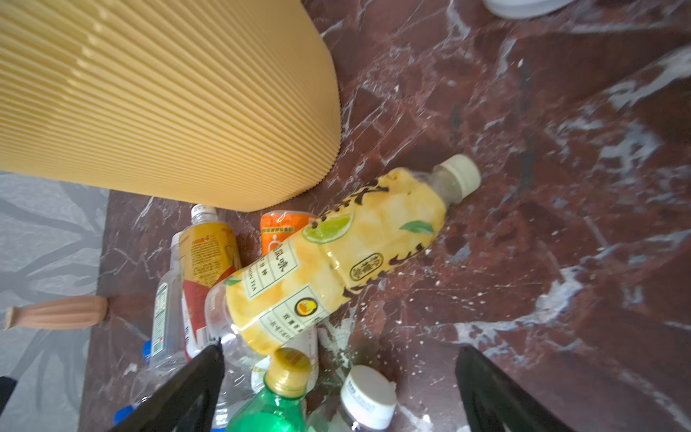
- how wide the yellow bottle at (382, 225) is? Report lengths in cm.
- 5.3 cm
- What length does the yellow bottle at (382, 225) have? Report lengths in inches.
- 8.3 in
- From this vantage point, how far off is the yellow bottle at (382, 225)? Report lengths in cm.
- 16.0 cm
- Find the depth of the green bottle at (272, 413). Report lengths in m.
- 0.168 m
